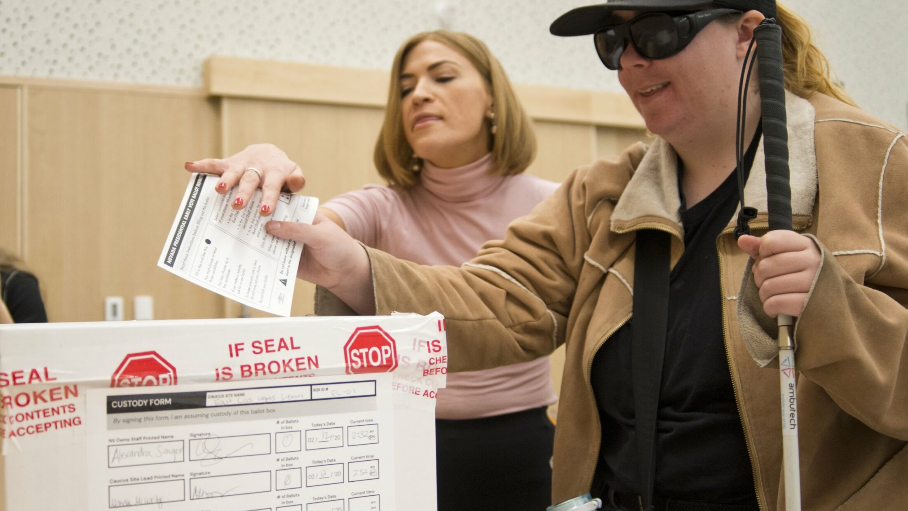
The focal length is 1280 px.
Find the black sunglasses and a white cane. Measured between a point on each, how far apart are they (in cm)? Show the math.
Black sunglasses: pixel (653, 34), depth: about 148.8 cm
White cane: pixel (784, 323), depth: about 125.6 cm
Offset across the image: about 34.7 cm
Depth offset = 148.8 - 125.6 = 23.2 cm
Straight-line distance = sqrt(offset across the image^2 + depth offset^2) = sqrt(34.7^2 + 23.2^2) = 41.7 cm
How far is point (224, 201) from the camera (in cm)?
133.4
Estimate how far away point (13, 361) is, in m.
1.061
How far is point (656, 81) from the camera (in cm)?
152.0
